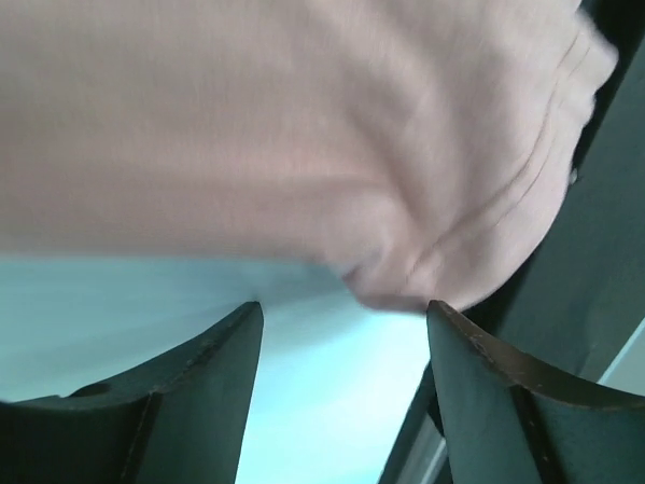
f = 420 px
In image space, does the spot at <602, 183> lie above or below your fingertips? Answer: Above.
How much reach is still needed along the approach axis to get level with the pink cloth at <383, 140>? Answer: Approximately 34mm.
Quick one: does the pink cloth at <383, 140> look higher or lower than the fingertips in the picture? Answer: Higher.
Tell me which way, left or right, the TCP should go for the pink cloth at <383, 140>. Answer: Right.
